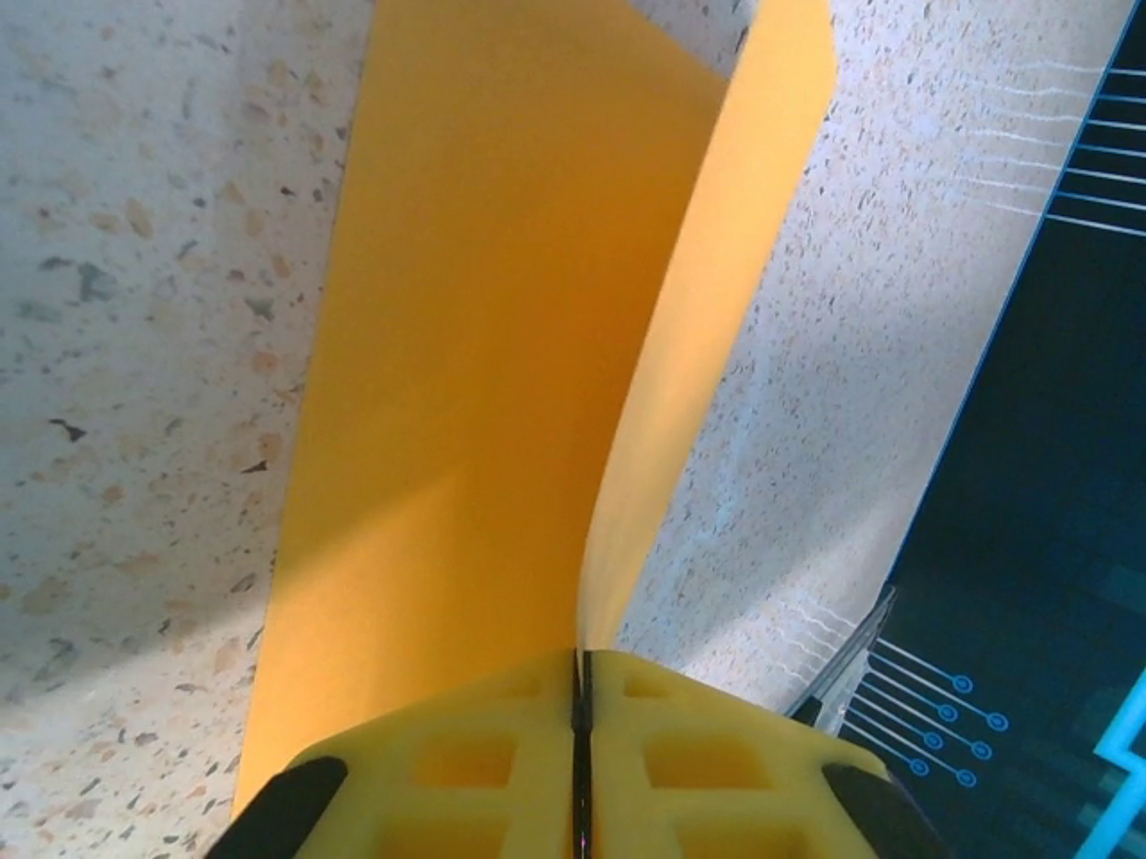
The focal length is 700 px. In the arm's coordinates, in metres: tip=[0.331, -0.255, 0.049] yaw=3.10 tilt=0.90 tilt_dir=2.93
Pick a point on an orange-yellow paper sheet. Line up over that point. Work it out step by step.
Orange-yellow paper sheet: pixel (520, 224)
Spot straight below the gripper: (403, 557)
Gap right in the image ≈ 0.031 m
Gap up in the image ≈ 0.047 m
Image right, in the arm's axes = (cos(yaw), sin(yaw)) = (cos(3.10), sin(3.10)) = (-0.999, 0.042)
Image up, in the arm's axes = (-sin(yaw), cos(yaw)) = (-0.042, -0.999)
Move = gap right * image right + gap up * image up = 0.031 * (-0.999, 0.042) + 0.047 * (-0.042, -0.999) = (-0.033, -0.046) m
Target = tip + move = (0.331, -0.255) + (-0.033, -0.046) = (0.298, -0.301) m
Length of the move = sqrt((-0.033)^2 + (-0.046)^2) = 0.057 m
Lined up to begin with (within 0.02 m)? 0.057 >= 0.02, so no
